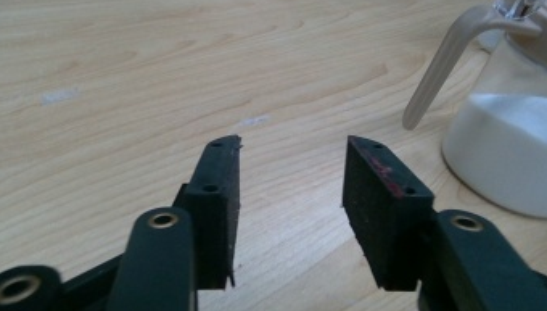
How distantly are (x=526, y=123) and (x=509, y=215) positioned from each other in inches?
2.08

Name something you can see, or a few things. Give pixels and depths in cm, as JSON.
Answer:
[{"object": "jar", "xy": [530, 152], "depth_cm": 17.3}]

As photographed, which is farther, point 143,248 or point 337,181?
point 337,181

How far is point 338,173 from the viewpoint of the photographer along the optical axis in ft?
0.65

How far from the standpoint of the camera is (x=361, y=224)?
0.307 feet

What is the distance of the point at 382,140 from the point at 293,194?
7.7 cm

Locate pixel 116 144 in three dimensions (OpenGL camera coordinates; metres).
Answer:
(-0.088, 0.006, -0.193)

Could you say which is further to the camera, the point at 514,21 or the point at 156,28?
the point at 156,28

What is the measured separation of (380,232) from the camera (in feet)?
0.27

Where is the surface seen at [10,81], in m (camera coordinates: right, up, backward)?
(-0.173, 0.049, -0.220)

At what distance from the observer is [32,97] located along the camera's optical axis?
0.695 feet

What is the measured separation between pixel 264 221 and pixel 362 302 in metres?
0.06

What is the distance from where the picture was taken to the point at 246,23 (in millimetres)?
326

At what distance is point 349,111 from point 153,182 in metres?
0.14

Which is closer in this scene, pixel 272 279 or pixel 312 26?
pixel 272 279

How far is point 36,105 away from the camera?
8.14 inches

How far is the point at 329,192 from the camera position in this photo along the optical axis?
0.613 feet

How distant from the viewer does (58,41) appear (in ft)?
0.86
